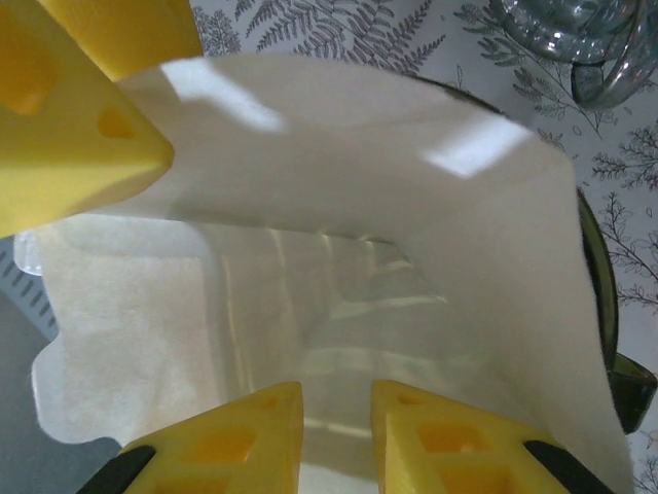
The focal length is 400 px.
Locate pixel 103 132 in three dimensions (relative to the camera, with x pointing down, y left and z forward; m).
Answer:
(-0.015, 0.031, 0.053)

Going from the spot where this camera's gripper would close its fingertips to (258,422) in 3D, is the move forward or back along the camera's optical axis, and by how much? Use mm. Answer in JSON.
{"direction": "back", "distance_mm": 22}

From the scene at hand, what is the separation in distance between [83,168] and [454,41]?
240 mm

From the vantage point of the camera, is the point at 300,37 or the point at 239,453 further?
the point at 300,37

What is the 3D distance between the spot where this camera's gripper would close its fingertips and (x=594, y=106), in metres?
0.178

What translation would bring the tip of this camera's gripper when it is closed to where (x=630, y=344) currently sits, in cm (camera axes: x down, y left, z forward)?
(2.2, -17.5, 14.0)

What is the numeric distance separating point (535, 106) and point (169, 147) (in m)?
0.229

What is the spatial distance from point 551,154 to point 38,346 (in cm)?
38.3

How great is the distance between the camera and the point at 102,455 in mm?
317

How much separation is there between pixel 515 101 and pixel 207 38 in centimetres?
20.0

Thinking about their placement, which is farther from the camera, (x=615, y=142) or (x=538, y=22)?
(x=615, y=142)

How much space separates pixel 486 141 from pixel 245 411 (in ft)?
0.216

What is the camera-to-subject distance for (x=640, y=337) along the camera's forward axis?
0.232 metres

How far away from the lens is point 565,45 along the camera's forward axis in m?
0.201

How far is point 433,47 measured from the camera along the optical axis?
0.780ft

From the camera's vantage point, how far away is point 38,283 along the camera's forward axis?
1.023 feet

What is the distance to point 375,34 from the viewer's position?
243mm

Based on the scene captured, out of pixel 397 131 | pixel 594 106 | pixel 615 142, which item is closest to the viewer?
pixel 397 131

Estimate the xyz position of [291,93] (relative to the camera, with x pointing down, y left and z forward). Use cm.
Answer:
(-2.6, 0.7, 6.9)

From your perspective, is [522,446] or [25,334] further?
[25,334]

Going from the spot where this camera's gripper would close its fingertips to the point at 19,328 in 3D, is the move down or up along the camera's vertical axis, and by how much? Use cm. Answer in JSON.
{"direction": "down", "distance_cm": 3.1}

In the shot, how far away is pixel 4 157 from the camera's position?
1.57 inches

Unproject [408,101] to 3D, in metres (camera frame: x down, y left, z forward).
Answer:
(-0.025, -0.013, 0.068)

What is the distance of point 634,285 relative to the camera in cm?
23.0

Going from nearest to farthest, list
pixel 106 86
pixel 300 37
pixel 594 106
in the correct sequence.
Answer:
pixel 106 86 < pixel 594 106 < pixel 300 37

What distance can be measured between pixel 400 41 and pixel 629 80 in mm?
126

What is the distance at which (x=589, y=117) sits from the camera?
0.226 meters
